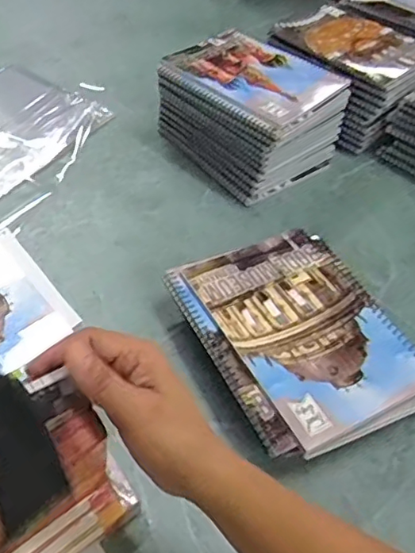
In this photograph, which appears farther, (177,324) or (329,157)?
(329,157)

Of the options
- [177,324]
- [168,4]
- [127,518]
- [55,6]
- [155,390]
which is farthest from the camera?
[168,4]

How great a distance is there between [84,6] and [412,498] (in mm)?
1017

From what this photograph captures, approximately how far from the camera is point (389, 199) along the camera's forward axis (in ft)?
2.480

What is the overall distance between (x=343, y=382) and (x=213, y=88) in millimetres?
370

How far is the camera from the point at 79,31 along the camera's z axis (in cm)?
99.6

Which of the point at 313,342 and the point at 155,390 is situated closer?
the point at 155,390

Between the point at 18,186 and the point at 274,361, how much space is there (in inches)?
15.50

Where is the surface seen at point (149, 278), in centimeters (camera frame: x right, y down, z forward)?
(-6.6, 0.1, 62.2)

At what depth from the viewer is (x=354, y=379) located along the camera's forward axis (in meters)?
0.512

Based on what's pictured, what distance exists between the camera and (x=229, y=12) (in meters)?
1.177

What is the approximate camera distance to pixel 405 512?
0.509 meters

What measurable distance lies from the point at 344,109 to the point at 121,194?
32.2 centimetres

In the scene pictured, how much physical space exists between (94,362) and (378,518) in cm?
30.3

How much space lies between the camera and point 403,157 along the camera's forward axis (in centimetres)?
77.5

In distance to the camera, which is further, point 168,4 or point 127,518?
point 168,4

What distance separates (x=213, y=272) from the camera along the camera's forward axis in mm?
564

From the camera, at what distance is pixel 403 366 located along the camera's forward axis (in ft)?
1.734

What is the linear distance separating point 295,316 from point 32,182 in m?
0.373

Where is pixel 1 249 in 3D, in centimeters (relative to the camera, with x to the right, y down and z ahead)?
(-20.4, -2.6, 53.4)

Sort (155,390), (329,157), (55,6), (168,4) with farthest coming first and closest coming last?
(168,4) > (55,6) > (329,157) > (155,390)

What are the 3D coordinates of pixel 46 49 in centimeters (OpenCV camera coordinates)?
(-29.4, -41.4, 94.0)

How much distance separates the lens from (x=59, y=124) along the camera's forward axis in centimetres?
76.2
